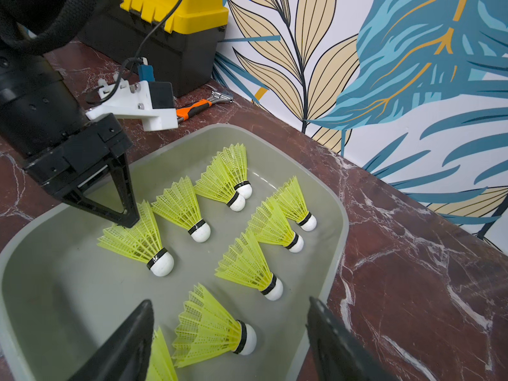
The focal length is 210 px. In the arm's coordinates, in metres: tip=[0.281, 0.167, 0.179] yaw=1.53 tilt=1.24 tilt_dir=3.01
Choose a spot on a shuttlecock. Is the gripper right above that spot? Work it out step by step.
Shuttlecock: at (214, 326)
Going straight down, the gripper lands at: (194, 356)
Error right in the picture ≈ 0.014 m
Error up in the picture ≈ 0.021 m
Picture right, in the arm's axes = (cos(yaw), sin(yaw)) = (cos(1.53), sin(1.53)) = (0.041, 0.999)
Picture up, in the arm's axes = (-sin(yaw), cos(yaw)) = (-0.999, 0.041)
Move = error right × picture right + error up × picture up = 0.014 × (0.041, 0.999) + 0.021 × (-0.999, 0.041) = (-0.020, 0.015) m
Target = tip + move = (0.281, 0.167) + (-0.020, 0.015) = (0.261, 0.182) m
Length of the move = √((-0.020)² + 0.015²) = 0.025 m
Lined up (within 0.02 m)? 0.025 ≥ 0.02, so no
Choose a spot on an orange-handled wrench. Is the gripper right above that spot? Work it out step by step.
Orange-handled wrench: at (195, 107)
Going straight down, the gripper lands at: (194, 356)
Error right in the picture ≈ -0.047 m
Error up in the picture ≈ 0.412 m
Picture right, in the arm's axes = (cos(yaw), sin(yaw)) = (cos(1.53), sin(1.53)) = (0.041, 0.999)
Picture up, in the arm's axes = (-sin(yaw), cos(yaw)) = (-0.999, 0.041)
Move = error right × picture right + error up × picture up = -0.047 × (0.041, 0.999) + 0.412 × (-0.999, 0.041) = (-0.414, -0.030) m
Target = tip + move = (0.281, 0.167) + (-0.414, -0.030) = (-0.133, 0.137) m
Length of the move = √((-0.414)² + (-0.030)²) = 0.415 m
Lined up (within 0.02 m)? 0.415 ≥ 0.02, so no
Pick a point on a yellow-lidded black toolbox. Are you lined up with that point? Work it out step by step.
Yellow-lidded black toolbox: at (180, 19)
Going straight down, the gripper lands at: (194, 356)
Error right in the picture ≈ -0.093 m
Error up in the picture ≈ 0.428 m
Picture right, in the arm's axes = (cos(yaw), sin(yaw)) = (cos(1.53), sin(1.53)) = (0.041, 0.999)
Picture up, in the arm's axes = (-sin(yaw), cos(yaw)) = (-0.999, 0.041)
Move = error right × picture right + error up × picture up = -0.093 × (0.041, 0.999) + 0.428 × (-0.999, 0.041) = (-0.431, -0.075) m
Target = tip + move = (0.281, 0.167) + (-0.431, -0.075) = (-0.150, 0.092) m
Length of the move = √((-0.431)² + (-0.075)²) = 0.437 m
Lined up (within 0.02 m)? 0.437 ≥ 0.02, so no
